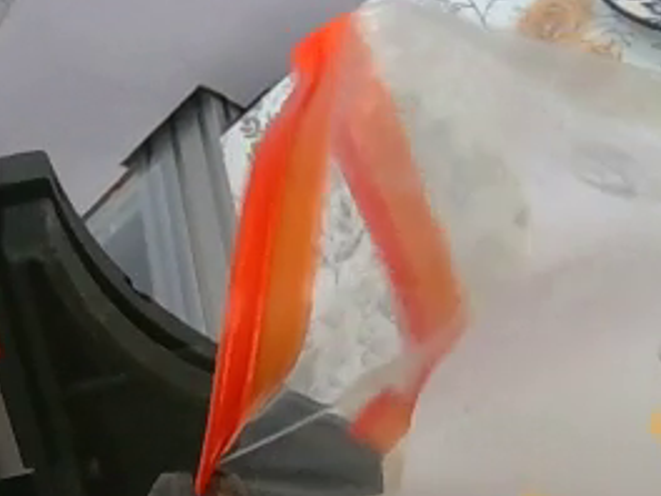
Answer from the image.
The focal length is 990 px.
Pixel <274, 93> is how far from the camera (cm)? 67.5 cm
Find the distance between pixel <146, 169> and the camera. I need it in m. 0.757 m
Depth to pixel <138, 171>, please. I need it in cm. 76.2 cm
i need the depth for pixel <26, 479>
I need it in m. 0.194 m
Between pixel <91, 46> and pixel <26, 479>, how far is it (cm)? 52.4 cm
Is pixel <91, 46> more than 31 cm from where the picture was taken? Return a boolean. true
